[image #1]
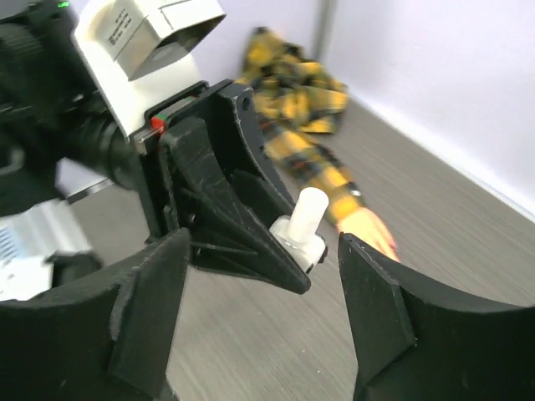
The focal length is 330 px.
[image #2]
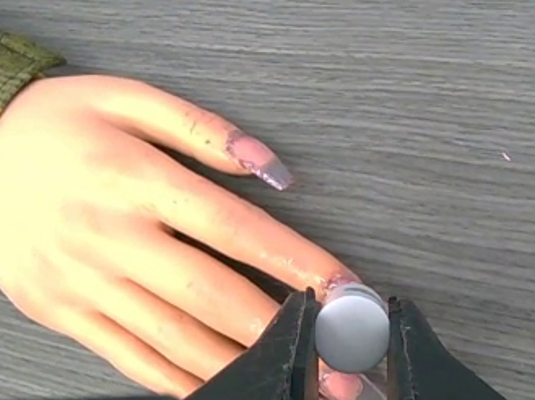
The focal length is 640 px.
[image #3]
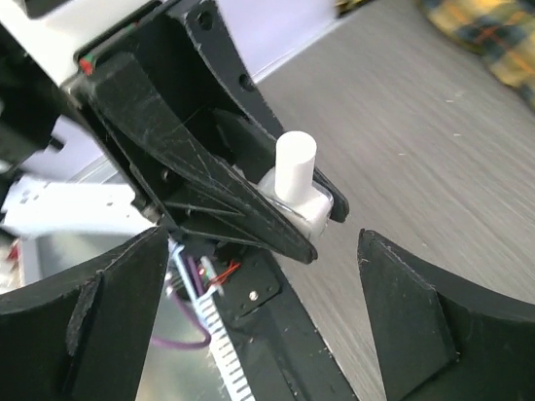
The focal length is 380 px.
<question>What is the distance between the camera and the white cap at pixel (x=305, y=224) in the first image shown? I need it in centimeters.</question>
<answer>~17.6 centimeters.</answer>
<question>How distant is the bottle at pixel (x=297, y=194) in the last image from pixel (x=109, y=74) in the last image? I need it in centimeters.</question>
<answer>~8.6 centimeters.</answer>
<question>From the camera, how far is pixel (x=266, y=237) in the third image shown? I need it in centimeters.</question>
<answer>~18.0 centimeters.</answer>
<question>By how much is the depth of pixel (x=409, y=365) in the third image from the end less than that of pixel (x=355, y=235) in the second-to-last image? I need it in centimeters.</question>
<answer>12.2 centimeters.</answer>
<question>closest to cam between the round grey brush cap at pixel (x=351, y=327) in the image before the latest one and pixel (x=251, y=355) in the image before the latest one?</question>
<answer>Pixel (x=251, y=355) in the image before the latest one.</answer>
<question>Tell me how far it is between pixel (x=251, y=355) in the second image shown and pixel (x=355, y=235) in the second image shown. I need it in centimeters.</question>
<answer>~9.8 centimeters.</answer>
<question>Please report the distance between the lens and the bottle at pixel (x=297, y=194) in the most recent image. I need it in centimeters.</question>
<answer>~16.0 centimeters.</answer>
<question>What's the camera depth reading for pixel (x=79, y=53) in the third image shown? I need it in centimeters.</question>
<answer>~15.1 centimeters.</answer>
